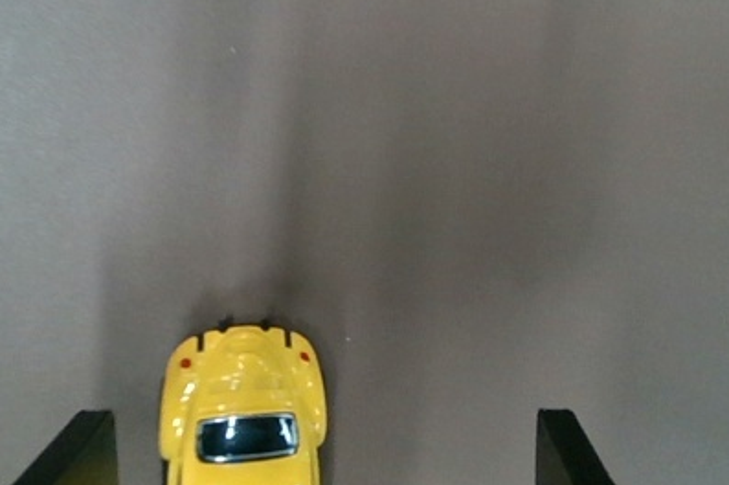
(1) what sideways move puts the gripper in line with the yellow beetle car located at x=243, y=408? Report lengths in cm. Digits only. Positive means right.
Solution: -2.4
(2) How far must you still advance to be level with the yellow beetle car located at x=243, y=408? Report lengths in cm. Digits only.
Solution: 2.1
